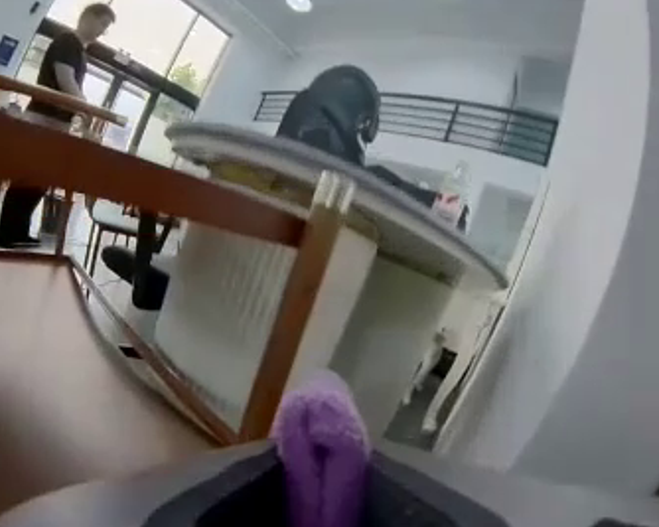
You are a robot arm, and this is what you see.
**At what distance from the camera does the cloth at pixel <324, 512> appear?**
7 centimeters

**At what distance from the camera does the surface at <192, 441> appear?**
24 centimeters

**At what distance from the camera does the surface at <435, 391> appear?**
203 centimeters

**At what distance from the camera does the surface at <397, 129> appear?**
436 centimeters

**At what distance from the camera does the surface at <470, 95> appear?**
392 centimeters

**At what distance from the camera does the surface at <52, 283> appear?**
40 centimeters

